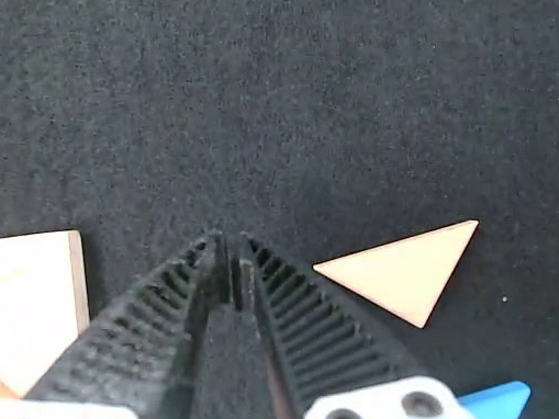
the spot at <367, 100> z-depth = 15.7 cm
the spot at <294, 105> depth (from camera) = 15.9 cm
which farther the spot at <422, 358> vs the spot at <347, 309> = the spot at <422, 358>
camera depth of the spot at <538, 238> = 15.0 cm
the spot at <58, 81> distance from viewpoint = 16.7 cm
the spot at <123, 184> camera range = 16.2 cm
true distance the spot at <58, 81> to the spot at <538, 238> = 16.2 cm
